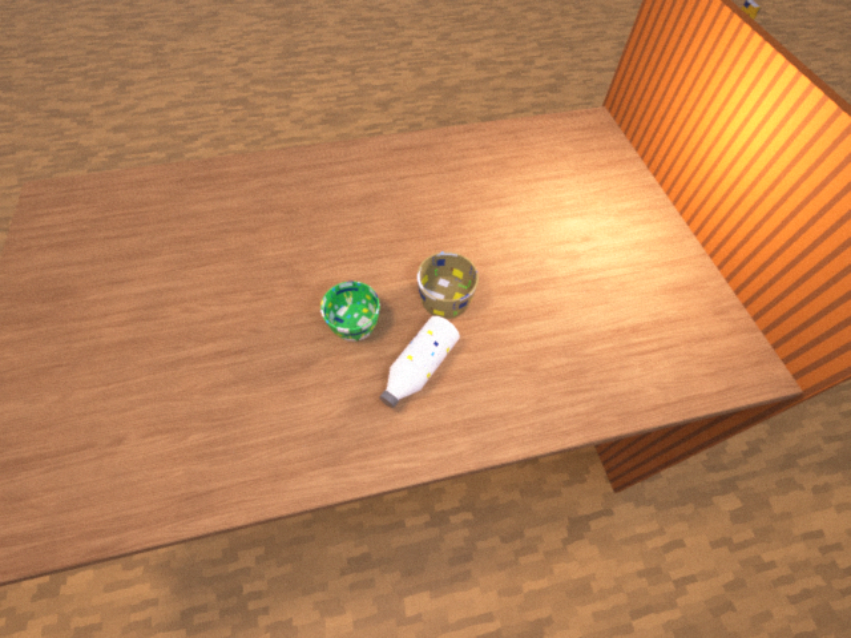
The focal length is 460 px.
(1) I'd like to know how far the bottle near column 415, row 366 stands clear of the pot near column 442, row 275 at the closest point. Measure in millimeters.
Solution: 22 mm
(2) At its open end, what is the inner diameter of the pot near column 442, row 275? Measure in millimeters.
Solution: 103 mm
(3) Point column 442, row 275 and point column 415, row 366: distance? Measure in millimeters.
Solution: 228 mm
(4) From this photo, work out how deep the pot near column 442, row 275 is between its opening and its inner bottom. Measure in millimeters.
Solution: 64 mm
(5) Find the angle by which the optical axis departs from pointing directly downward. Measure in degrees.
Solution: 31 degrees
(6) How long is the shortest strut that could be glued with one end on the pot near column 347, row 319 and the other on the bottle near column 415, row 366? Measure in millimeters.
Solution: 72 mm
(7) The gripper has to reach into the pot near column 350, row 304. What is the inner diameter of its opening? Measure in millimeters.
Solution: 96 mm
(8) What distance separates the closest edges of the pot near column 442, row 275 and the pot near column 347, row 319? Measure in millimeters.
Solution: 75 mm
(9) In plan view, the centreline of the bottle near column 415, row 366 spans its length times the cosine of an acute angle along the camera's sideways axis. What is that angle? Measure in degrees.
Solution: 55 degrees
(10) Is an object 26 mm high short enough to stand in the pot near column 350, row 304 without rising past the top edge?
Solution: yes
